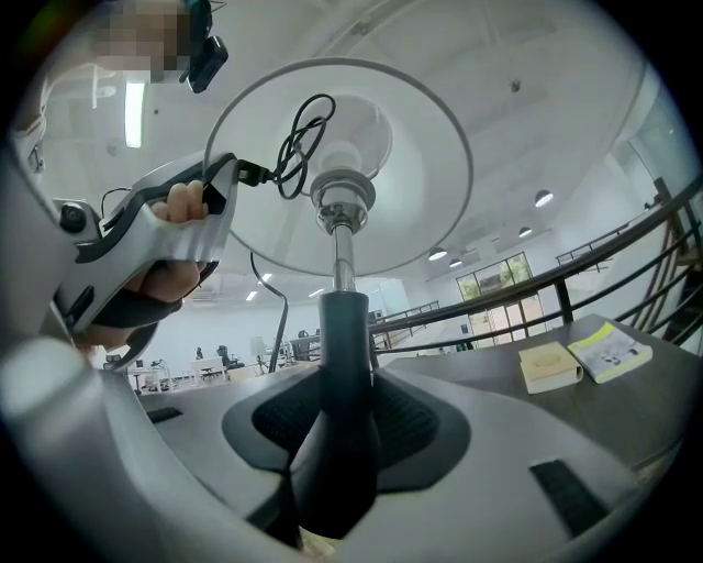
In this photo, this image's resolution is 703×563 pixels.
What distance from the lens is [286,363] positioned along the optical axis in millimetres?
1715

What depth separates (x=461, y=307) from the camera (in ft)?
2.966
